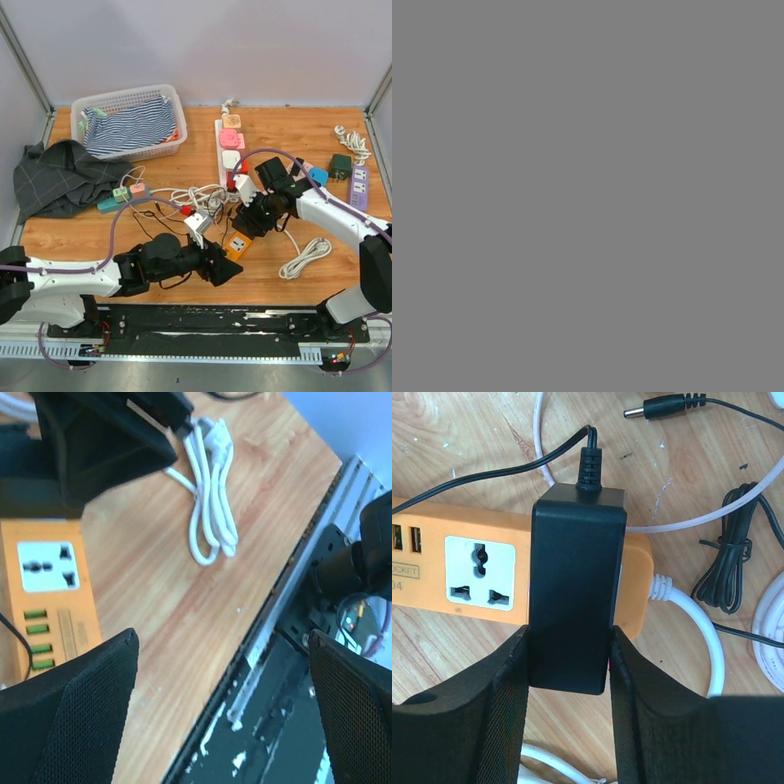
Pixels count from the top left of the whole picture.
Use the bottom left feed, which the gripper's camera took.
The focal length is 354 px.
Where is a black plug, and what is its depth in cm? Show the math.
Pixel: (3, 483)
Edge pixels: (16, 518), (16, 432)
Size in pixels = 518 - 432 = 86 px
True size ≈ 5.1 cm
Distance = focal length × true size / size in pixels = 354 × 5.1 / 86 = 21.0 cm
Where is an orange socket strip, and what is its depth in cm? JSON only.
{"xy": [45, 595], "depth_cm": 22.0}
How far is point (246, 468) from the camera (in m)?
0.426
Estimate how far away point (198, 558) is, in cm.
33.0
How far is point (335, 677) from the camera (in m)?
0.111
